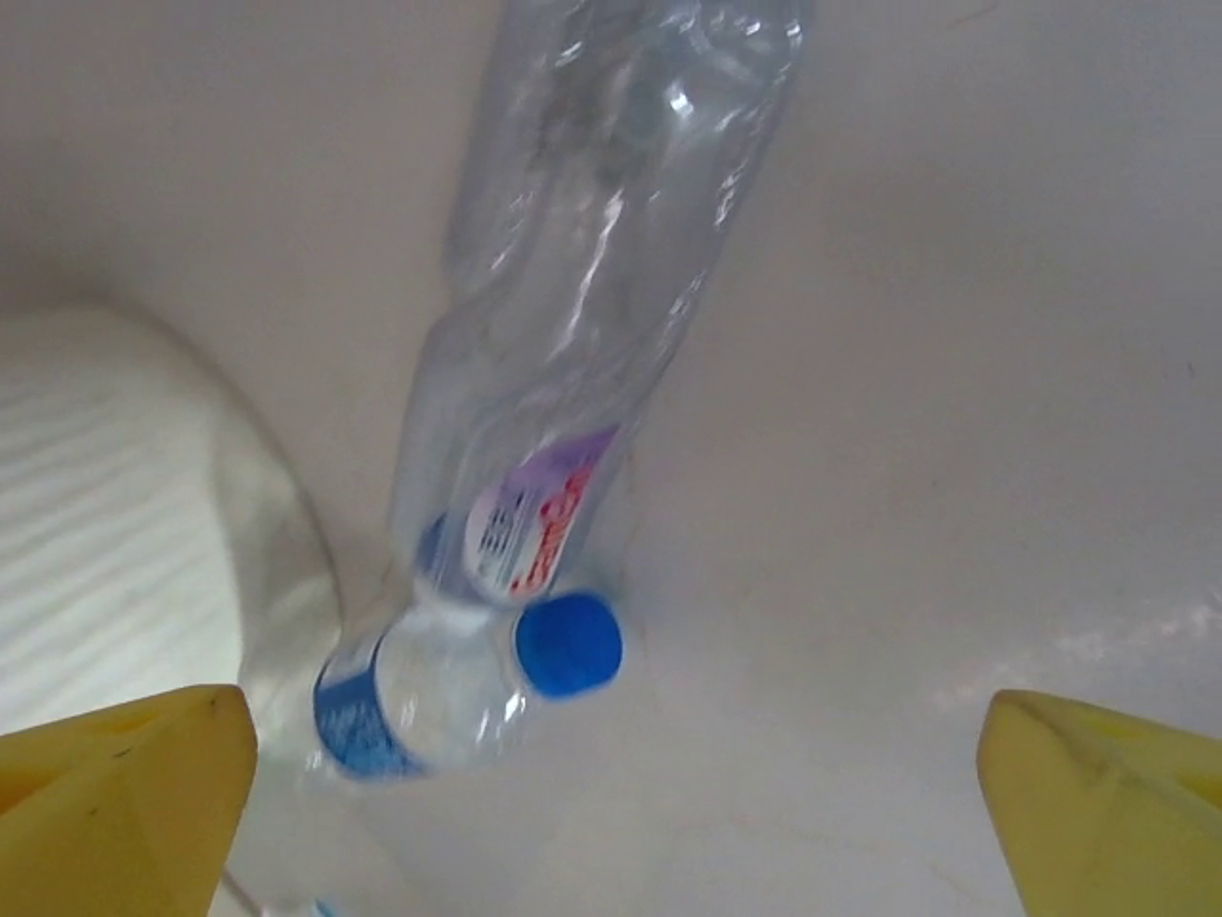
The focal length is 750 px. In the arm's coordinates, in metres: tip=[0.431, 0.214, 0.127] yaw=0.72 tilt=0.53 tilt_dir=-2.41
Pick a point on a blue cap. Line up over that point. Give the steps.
Blue cap: pixel (566, 639)
Spot straight below the gripper: (848, 420)
Offset right in the picture ≈ -0.064 m
Offset up in the picture ≈ -0.073 m
Picture right, in the arm's axes = (cos(yaw), sin(yaw)) = (cos(0.72), sin(0.72)) = (0.752, 0.659)
Picture up, in the arm's axes = (-sin(yaw), cos(yaw)) = (-0.659, 0.752)
Move = offset right × picture right + offset up × picture up = -0.064 × (0.752, 0.659) + (-0.073) × (-0.659, 0.752) = (0.000, -0.097) m
New position = tip + move = (0.431, 0.214) + (0.000, -0.097) = (0.431, 0.117) m
Distance to move = √(0.000² + (-0.097)²) = 0.097 m
Lined up before moving (within 0.02 m)? 0.097 ≥ 0.02, so no
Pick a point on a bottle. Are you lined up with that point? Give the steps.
Bottle: pixel (426, 696)
Spot straight below the gripper: (848, 420)
Offset right in the picture ≈ -0.106 m
Offset up in the picture ≈ -0.103 m
Picture right, in the arm's axes = (cos(yaw), sin(yaw)) = (cos(0.72), sin(0.72)) = (0.752, 0.659)
Picture up, in the arm's axes = (-sin(yaw), cos(yaw)) = (-0.659, 0.752)
Move = offset right × picture right + offset up × picture up = -0.106 × (0.752, 0.659) + (-0.103) × (-0.659, 0.752) = (-0.012, -0.147) m
New position = tip + move = (0.431, 0.214) + (-0.012, -0.147) = (0.419, 0.067) m
Distance to move = √((-0.012)² + (-0.147)²) = 0.147 m
Lined up (within 0.02 m)? 0.147 ≥ 0.02, so no
